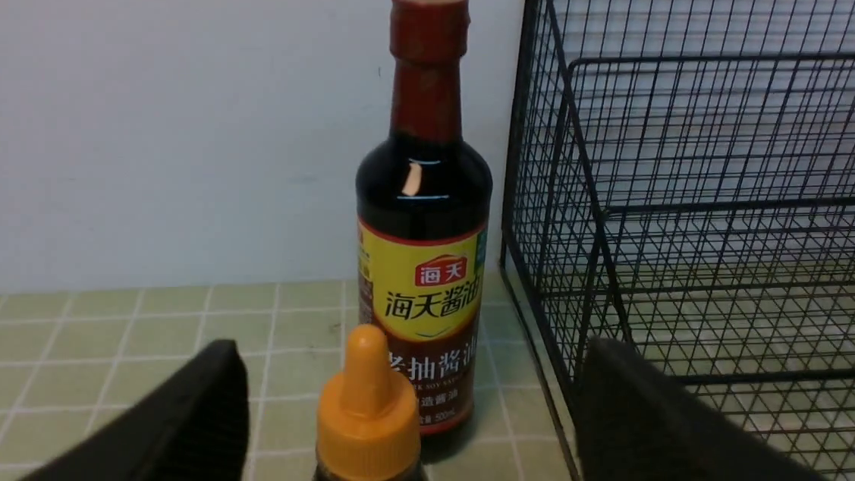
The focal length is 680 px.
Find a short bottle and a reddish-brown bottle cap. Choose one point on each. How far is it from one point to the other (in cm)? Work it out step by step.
Short bottle: at (368, 421), depth ≈ 19.8 cm
Reddish-brown bottle cap: at (429, 15), depth ≈ 25.6 cm
Offset across the image ≈ 13.6 cm
Depth offset = 25.6 - 19.8 = 5.8 cm
Straight-line distance = √(offset across the image² + depth offset²) = √(13.6² + 5.8²) = 14.8 cm
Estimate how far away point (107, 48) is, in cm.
40.8
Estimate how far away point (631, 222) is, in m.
0.525
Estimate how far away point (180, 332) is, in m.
0.463
